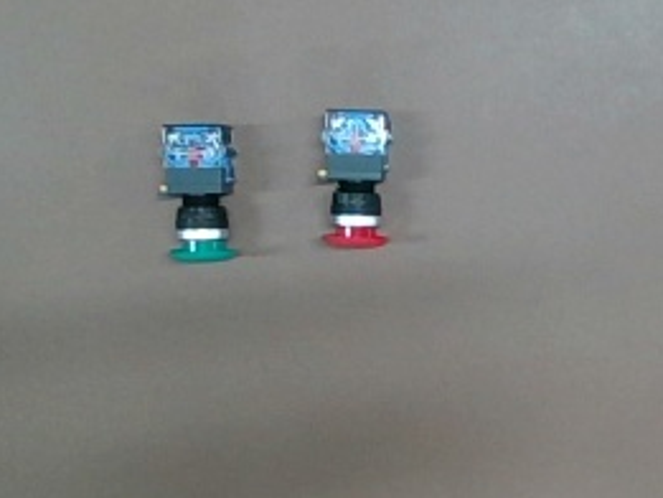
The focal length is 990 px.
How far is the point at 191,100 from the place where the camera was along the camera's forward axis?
0.609 metres

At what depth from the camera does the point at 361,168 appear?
0.569m

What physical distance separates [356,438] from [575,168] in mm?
215

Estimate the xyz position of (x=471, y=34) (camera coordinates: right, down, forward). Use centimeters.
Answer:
(8.2, -12.6, 57.6)

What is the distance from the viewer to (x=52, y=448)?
0.652 meters

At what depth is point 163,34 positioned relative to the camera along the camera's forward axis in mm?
607

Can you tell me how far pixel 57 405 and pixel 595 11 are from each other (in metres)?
0.408

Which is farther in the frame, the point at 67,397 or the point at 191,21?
the point at 67,397

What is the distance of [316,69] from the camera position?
0.595 meters

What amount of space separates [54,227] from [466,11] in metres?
0.279

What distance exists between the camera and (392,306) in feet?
1.988

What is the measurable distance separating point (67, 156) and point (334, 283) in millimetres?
175

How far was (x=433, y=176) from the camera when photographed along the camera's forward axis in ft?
1.940

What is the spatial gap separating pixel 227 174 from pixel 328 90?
7.7 cm

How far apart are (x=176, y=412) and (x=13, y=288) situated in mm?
123

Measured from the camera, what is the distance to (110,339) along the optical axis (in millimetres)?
637

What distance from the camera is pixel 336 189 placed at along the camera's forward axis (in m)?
0.579

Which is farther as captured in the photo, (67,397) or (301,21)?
(67,397)

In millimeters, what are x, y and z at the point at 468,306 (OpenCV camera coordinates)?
(84, 35, 598)

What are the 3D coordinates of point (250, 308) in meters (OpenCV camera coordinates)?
(-0.047, 0.037, 0.620)

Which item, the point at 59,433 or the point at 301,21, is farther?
the point at 59,433
